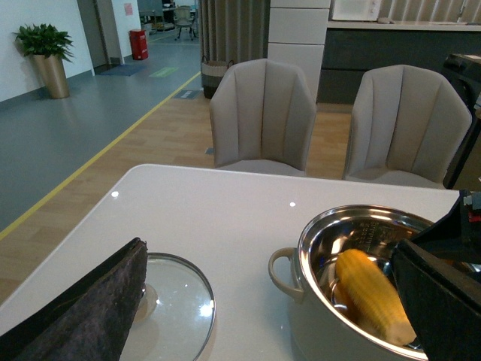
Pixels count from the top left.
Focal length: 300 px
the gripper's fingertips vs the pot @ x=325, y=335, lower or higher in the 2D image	higher
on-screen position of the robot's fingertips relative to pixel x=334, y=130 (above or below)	below
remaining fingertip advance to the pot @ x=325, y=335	12.6 cm
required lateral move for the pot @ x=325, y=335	right
